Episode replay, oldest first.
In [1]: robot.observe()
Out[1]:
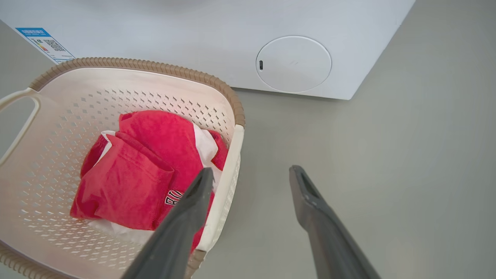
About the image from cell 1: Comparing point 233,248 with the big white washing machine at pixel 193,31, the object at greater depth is point 233,248.
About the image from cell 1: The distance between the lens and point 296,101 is 38.5 cm.
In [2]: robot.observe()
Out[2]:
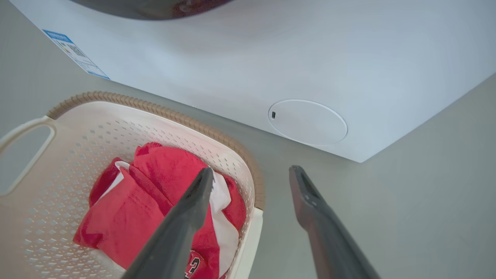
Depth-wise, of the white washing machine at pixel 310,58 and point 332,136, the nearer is the white washing machine at pixel 310,58.
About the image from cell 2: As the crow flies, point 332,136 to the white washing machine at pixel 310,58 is 14.7 cm.
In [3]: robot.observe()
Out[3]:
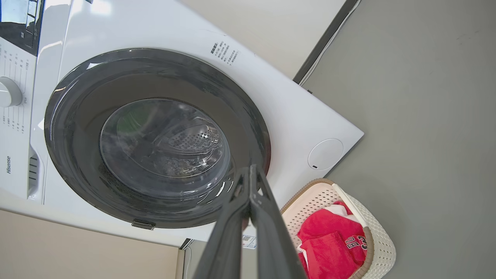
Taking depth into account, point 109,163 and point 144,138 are 10.8 cm apart.
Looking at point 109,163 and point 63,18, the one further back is point 109,163.
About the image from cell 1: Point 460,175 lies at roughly 31.2 cm from the camera.
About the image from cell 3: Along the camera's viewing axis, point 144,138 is 45.9 cm out.
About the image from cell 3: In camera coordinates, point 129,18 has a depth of 31.5 cm.
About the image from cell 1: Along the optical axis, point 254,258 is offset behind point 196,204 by 22.1 cm.
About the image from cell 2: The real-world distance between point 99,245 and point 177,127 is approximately 20.0 cm.
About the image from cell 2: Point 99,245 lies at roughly 25.5 cm from the camera.
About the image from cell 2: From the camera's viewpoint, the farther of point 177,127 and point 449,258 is point 449,258.
